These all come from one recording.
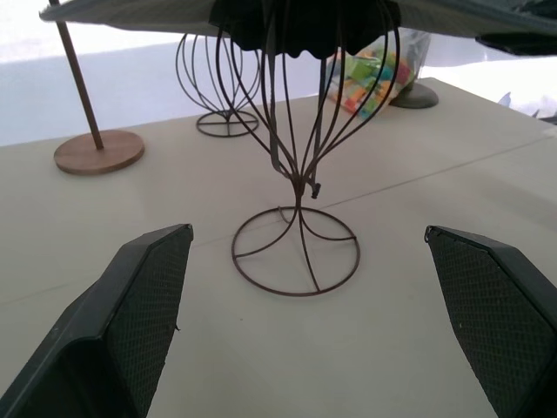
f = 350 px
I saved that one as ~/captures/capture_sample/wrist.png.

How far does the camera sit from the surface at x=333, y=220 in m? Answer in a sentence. The surface at x=333, y=220 lies at roughly 0.432 meters from the camera.
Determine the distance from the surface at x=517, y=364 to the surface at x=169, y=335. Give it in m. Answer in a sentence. From the surface at x=517, y=364 to the surface at x=169, y=335 it is 0.075 meters.
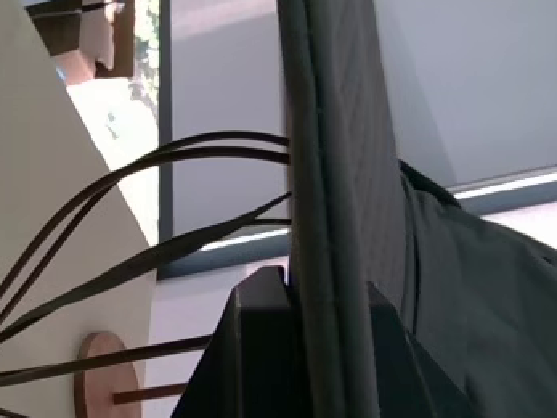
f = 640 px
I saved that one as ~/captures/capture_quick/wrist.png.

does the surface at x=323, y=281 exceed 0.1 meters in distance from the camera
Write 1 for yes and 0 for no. 0
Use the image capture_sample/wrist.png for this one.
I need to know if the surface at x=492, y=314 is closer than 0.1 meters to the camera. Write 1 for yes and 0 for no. 1
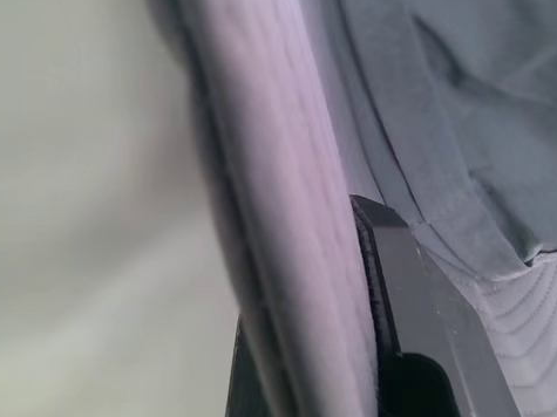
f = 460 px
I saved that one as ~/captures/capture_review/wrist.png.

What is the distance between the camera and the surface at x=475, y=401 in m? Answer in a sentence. From where the picture was taken, the surface at x=475, y=401 is about 0.058 meters away.
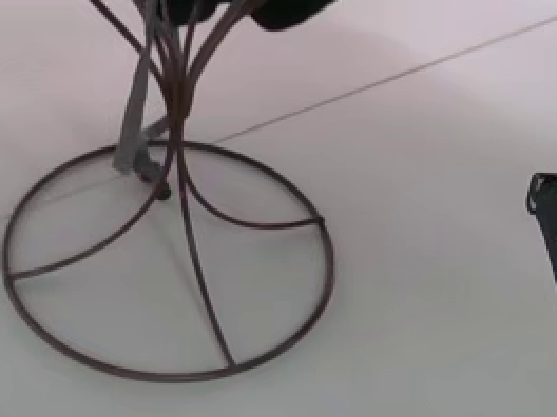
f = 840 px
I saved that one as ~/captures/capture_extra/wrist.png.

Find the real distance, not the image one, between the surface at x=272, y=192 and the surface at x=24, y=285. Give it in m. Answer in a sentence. The vector from the surface at x=272, y=192 to the surface at x=24, y=285 has a length of 0.127 meters.
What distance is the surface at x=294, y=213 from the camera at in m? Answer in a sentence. The range from the camera to the surface at x=294, y=213 is 0.397 meters.
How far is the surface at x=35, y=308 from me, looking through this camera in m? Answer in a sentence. The range from the camera to the surface at x=35, y=308 is 0.342 meters.
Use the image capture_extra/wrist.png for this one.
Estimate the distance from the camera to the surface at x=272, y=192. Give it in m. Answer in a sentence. The depth of the surface at x=272, y=192 is 0.407 meters.
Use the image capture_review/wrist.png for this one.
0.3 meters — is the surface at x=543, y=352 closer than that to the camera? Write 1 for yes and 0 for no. 1
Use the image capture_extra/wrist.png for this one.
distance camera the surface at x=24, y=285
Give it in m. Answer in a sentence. The camera's distance to the surface at x=24, y=285 comes out to 0.351 meters.
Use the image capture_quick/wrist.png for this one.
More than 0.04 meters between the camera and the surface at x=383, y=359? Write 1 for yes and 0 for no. 1
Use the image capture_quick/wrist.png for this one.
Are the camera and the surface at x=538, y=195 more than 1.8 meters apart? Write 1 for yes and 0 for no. 0
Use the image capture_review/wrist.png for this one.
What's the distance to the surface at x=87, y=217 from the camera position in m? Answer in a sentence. The scene depth at the surface at x=87, y=217 is 0.091 meters.
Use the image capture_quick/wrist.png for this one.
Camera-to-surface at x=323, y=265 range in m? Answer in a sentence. The z-distance from the camera to the surface at x=323, y=265 is 0.065 meters.
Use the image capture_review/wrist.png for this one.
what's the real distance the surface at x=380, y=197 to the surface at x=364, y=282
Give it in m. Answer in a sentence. The surface at x=380, y=197 and the surface at x=364, y=282 are 0.048 meters apart.
